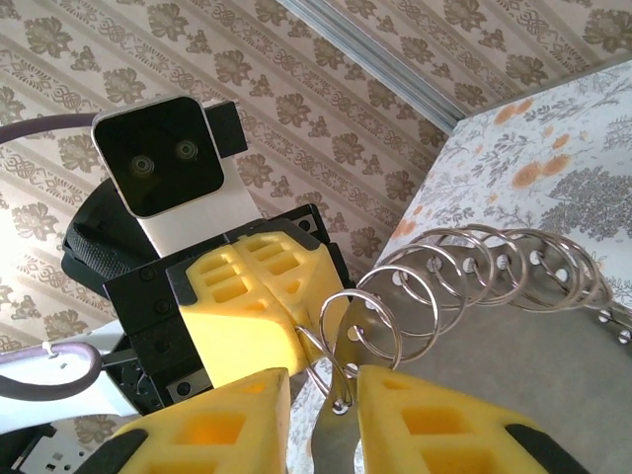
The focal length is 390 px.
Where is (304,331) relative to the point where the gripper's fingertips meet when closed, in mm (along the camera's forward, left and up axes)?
(5, 5, 11)

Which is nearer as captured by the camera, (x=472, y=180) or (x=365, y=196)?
(x=472, y=180)

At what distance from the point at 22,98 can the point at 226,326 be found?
2.503 ft

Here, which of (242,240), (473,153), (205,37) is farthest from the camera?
(205,37)

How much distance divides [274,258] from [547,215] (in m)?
0.40

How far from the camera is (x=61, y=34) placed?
0.65m

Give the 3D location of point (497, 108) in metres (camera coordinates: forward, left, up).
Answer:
(0.665, -0.310, 0.223)

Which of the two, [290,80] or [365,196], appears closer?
[290,80]

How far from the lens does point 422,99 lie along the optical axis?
79.7 cm

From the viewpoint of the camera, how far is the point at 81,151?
26.48 inches

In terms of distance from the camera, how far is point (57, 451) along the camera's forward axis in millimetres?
395

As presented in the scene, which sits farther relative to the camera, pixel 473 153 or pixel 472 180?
pixel 473 153

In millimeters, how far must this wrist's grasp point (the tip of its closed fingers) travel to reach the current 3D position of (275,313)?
22

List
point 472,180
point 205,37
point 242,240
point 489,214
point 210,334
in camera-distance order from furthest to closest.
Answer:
point 205,37, point 472,180, point 489,214, point 242,240, point 210,334

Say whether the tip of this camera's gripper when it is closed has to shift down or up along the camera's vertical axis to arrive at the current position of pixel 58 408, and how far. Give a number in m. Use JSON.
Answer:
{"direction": "down", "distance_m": 0.092}

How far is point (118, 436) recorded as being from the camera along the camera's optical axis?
62mm

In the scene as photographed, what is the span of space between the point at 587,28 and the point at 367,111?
0.39 metres

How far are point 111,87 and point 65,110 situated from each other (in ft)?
0.28

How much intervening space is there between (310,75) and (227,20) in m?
0.18

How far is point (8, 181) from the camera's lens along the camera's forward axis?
2.128ft

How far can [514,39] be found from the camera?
1.859ft

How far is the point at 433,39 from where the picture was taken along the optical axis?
66.3 centimetres

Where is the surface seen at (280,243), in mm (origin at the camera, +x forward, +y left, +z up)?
(142, 14, -2)

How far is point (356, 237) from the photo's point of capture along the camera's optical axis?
810 mm

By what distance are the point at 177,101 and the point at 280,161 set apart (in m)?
0.62

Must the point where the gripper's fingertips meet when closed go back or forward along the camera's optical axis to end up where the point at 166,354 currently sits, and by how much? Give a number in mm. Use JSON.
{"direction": "forward", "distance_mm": 70}

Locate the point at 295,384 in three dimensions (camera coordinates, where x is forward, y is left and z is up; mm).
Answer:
(800, 48, -307)
